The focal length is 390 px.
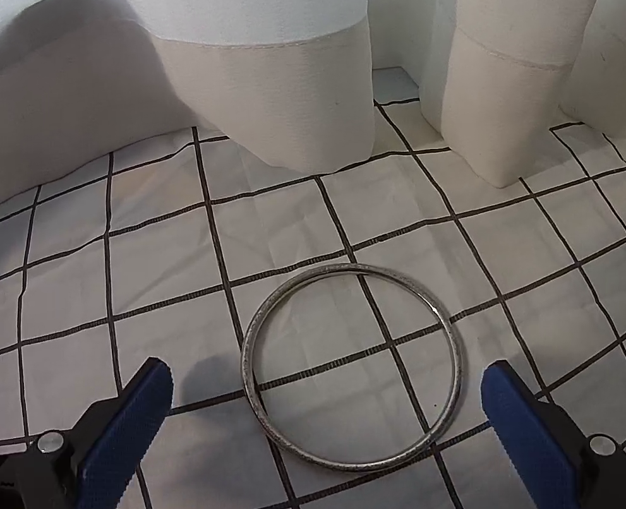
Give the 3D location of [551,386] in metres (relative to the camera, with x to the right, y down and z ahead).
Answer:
(0.087, 0.049, 0.116)

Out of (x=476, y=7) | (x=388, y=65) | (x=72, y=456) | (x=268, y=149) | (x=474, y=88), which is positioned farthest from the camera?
(x=388, y=65)

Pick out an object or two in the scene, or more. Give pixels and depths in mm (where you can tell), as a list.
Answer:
- checked cloth (580, 273): 139 mm
- white curtain (264, 20): 97 mm
- bangle (354, 367)

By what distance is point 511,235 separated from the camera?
14.9cm

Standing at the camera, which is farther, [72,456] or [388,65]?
[388,65]

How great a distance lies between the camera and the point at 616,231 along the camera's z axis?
0.150m

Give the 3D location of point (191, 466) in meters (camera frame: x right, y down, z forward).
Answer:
(-0.039, 0.068, 0.106)

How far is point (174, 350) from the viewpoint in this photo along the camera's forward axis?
126 mm

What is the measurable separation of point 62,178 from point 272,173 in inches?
4.60

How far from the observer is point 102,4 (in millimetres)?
120

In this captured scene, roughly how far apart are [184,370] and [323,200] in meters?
0.086

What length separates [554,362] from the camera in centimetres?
12.0

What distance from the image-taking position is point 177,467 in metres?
0.106

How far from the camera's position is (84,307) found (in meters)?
0.134

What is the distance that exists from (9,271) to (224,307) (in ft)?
0.377

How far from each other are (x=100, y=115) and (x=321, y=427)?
17.1 centimetres

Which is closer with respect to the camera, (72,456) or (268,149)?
(72,456)

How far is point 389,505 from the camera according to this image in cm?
10.0
